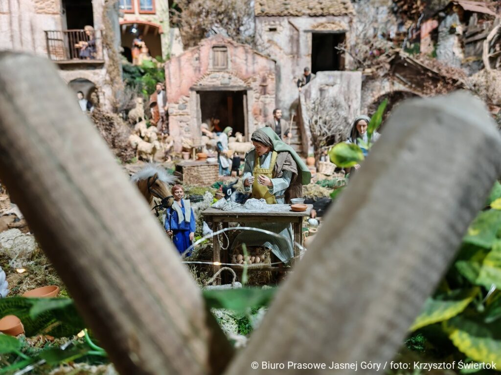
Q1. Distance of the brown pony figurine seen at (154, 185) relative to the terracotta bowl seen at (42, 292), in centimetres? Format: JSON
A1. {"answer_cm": 31.3}

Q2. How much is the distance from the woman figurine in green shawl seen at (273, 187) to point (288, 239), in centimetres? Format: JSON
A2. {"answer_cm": 11.8}

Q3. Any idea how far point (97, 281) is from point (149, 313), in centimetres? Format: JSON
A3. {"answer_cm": 5.1}

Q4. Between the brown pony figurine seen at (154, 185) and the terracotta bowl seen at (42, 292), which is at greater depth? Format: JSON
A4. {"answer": "brown pony figurine"}

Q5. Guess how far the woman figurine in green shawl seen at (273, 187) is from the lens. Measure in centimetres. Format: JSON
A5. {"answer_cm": 107.1}

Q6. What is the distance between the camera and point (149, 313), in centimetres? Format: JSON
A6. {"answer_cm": 45.9}

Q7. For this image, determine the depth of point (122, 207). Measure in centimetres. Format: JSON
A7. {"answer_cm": 46.3}

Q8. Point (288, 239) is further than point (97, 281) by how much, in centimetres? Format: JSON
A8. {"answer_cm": 54.4}

